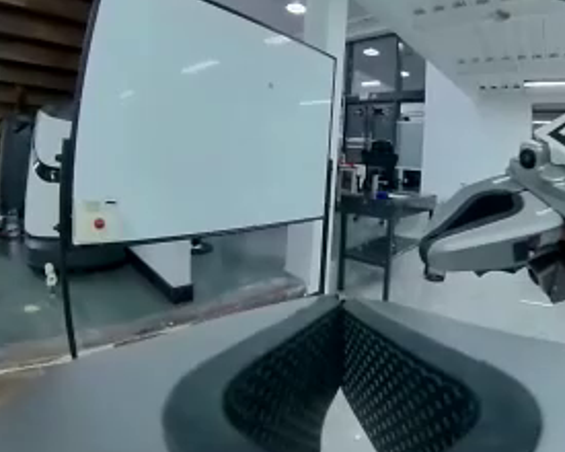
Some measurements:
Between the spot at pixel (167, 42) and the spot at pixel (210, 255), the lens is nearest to the spot at pixel (167, 42).
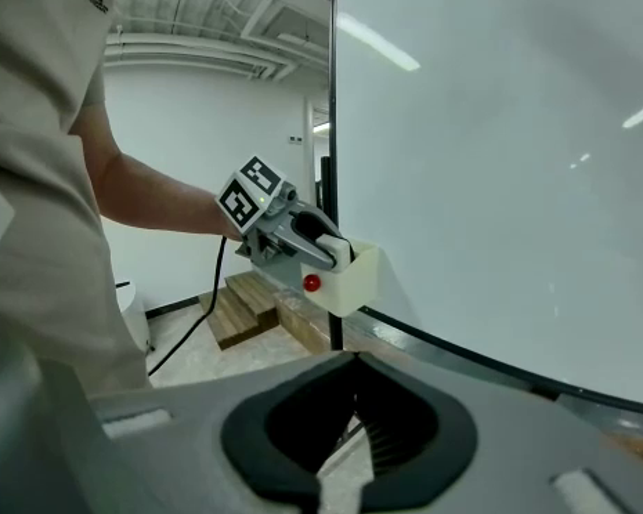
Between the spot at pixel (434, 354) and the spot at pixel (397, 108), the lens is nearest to the spot at pixel (397, 108).
